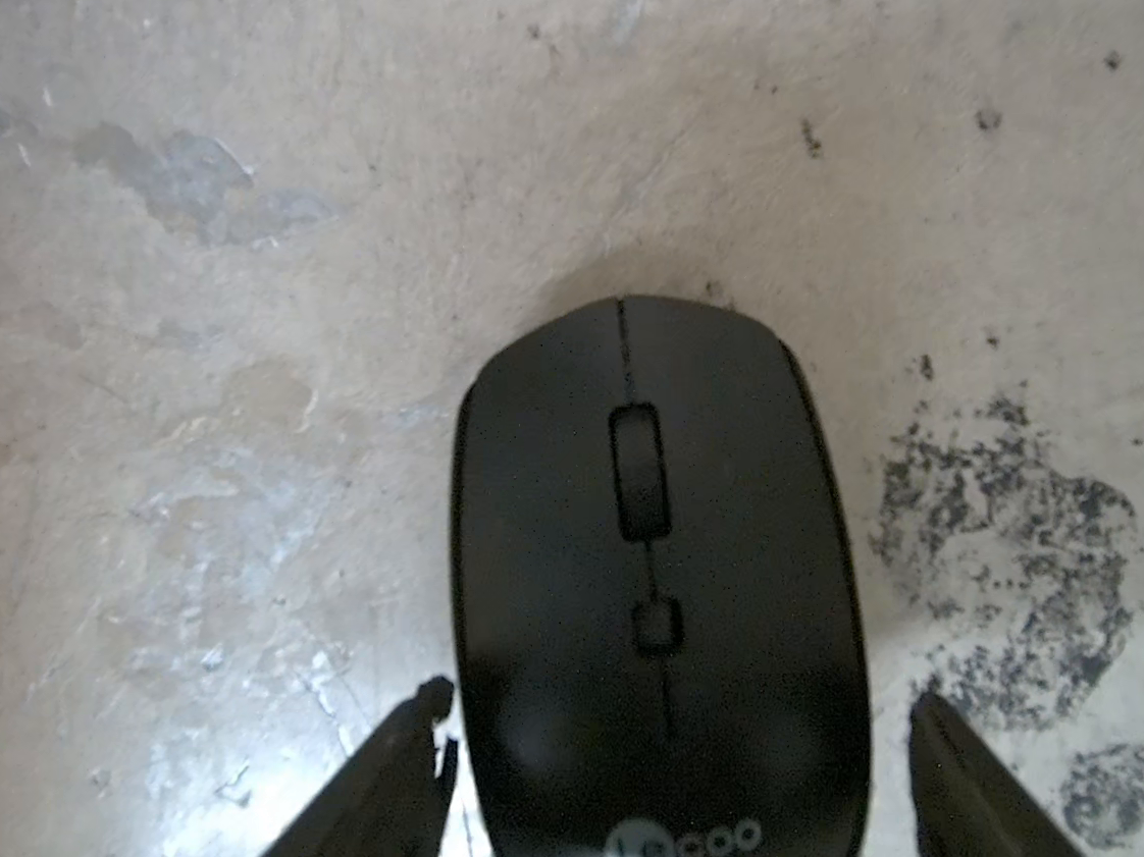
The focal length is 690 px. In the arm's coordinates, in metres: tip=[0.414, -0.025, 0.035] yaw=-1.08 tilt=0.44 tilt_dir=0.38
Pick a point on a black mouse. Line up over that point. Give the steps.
Black mouse: at (654, 570)
Where the gripper would land: (669, 736)
Offset right in the picture ≈ -0.003 m
Offset up in the picture ≈ 0.023 m
Picture right, in the arm's axes = (cos(yaw), sin(yaw)) = (cos(-1.08), sin(-1.08)) = (0.471, -0.882)
Picture up, in the arm's axes = (-sin(yaw), cos(yaw)) = (0.882, 0.471)
Move = offset right × picture right + offset up × picture up = -0.003 × (0.471, -0.882) + 0.023 × (0.882, 0.471) = (0.019, 0.013) m
New position = tip + move = (0.414, -0.025) + (0.019, 0.013) = (0.433, -0.012) m
Distance to move = √(0.019² + 0.013²) = 0.023 m
Lined up before the move (within 0.02 m)? 0.023 ≥ 0.02, so no
